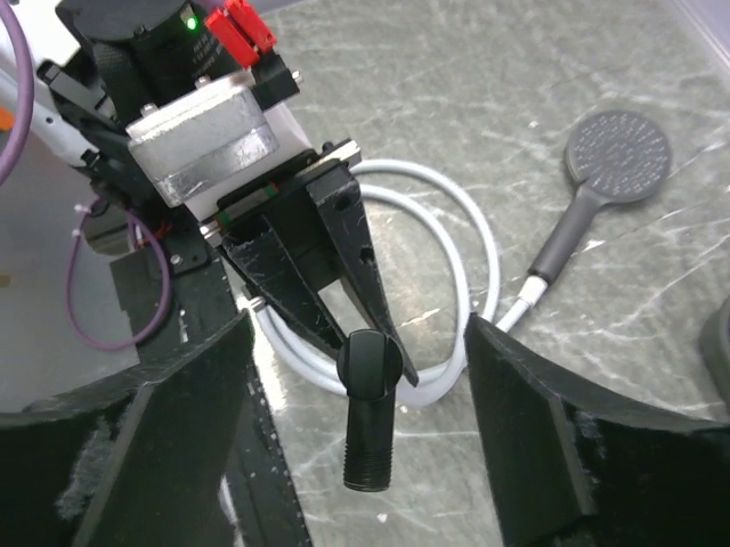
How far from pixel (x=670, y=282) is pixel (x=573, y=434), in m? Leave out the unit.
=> 0.545
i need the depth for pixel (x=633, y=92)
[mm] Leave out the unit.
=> 598
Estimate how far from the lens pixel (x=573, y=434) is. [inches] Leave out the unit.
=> 2.7
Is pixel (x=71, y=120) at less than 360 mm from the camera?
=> yes
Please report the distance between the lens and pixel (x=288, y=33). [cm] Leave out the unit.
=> 64.8
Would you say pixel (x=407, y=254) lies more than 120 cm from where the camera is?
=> no
